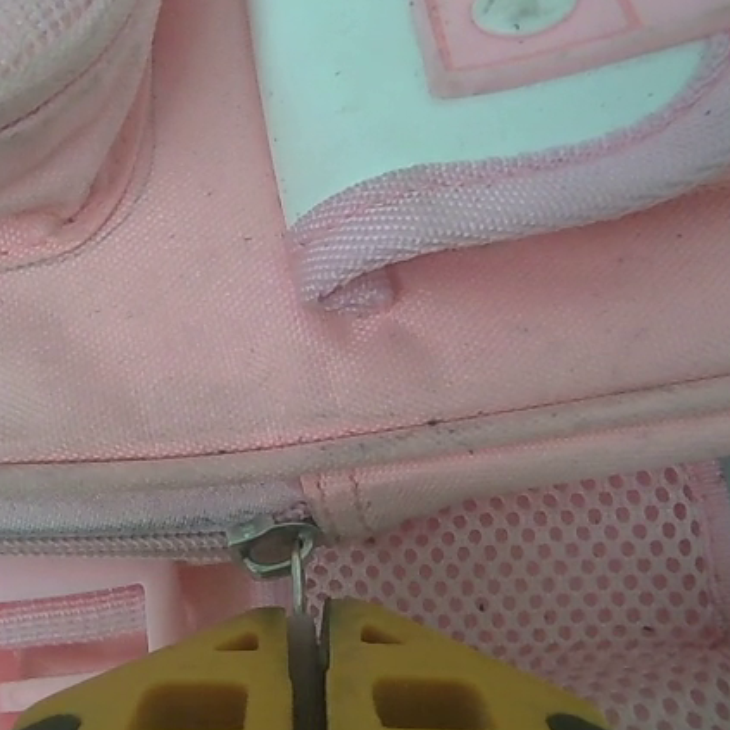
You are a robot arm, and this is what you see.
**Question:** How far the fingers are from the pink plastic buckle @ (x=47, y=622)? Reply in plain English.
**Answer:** Estimated at 4.0 centimeters.

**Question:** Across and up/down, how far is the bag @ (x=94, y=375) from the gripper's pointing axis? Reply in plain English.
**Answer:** You'd move 3.3 centimeters to the left and 3.0 centimeters up.

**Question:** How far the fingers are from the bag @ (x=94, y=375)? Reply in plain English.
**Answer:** Estimated at 4.9 centimeters.

